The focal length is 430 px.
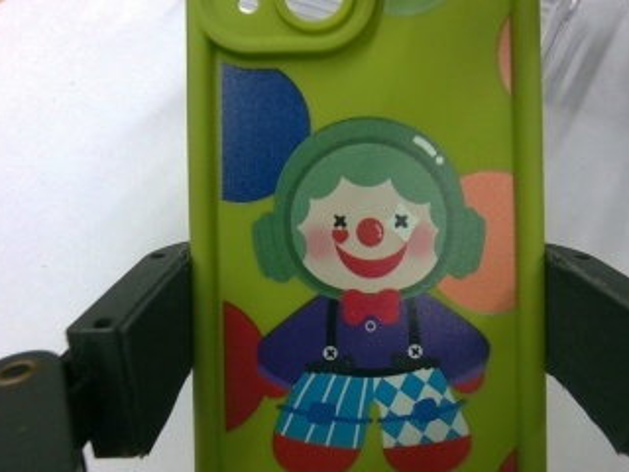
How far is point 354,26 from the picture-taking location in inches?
3.18

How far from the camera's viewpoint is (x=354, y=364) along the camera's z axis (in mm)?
82

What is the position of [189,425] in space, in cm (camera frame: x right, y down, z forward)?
(-4.6, 7.0, 15.8)

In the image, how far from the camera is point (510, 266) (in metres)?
0.08

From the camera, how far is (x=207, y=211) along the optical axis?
8.3 centimetres

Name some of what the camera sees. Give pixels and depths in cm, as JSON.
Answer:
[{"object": "green phone case", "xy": [364, 244], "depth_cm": 8.3}]

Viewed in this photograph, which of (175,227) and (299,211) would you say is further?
(175,227)

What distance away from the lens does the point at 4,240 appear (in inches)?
8.23

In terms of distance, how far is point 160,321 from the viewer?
0.236ft

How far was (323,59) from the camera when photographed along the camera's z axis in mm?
82

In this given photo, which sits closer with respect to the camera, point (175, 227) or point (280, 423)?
point (280, 423)

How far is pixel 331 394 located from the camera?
0.08 meters

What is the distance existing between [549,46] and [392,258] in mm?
237

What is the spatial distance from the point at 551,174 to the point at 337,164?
0.537 feet

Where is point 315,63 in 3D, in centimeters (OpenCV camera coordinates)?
(0.0, -3.3, 8.3)

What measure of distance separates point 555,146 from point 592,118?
1.20 inches

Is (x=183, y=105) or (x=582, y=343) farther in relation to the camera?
(x=183, y=105)

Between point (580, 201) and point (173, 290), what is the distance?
0.625 ft
